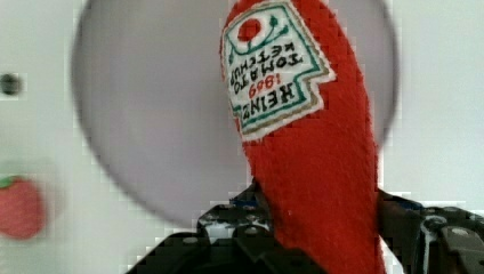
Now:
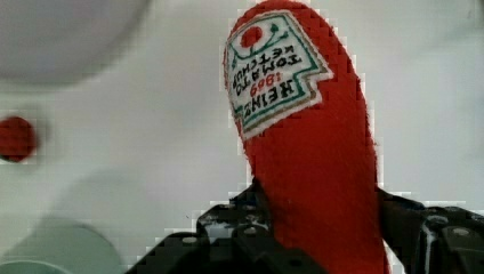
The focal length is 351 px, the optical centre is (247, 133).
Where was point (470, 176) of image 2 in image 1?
out of view
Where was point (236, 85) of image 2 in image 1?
moved
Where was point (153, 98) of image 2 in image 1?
out of view
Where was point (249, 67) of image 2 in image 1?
moved
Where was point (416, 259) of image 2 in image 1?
on the gripper
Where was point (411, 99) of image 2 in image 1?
out of view
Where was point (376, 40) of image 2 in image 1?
out of view
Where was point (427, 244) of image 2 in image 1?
on the gripper
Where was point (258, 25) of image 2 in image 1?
moved
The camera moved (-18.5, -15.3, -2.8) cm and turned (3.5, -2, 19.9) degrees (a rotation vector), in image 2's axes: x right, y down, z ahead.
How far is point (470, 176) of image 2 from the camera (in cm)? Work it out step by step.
In image 1: out of view, so can't triangulate
Depth ≈ 30.1 cm
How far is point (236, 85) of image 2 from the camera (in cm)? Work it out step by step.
In image 1: it moved, so can't triangulate
Depth ≈ 16.3 cm
